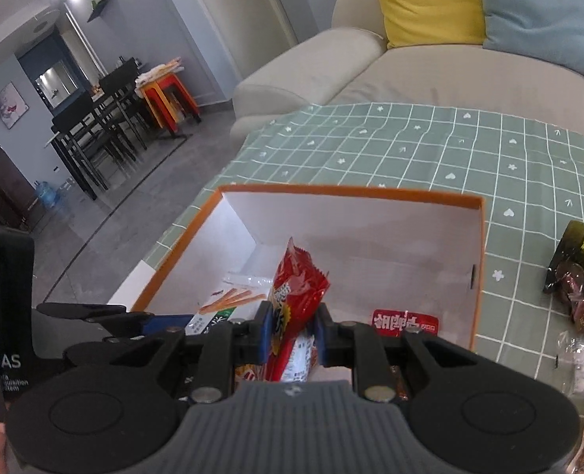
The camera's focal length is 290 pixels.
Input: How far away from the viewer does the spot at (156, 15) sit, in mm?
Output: 1666
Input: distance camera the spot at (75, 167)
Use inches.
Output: 86.9
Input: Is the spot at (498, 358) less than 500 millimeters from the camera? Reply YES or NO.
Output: YES
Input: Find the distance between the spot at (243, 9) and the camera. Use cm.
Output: 196.7
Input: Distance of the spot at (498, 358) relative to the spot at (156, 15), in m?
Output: 2.697
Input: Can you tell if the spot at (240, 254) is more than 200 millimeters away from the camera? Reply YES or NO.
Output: YES
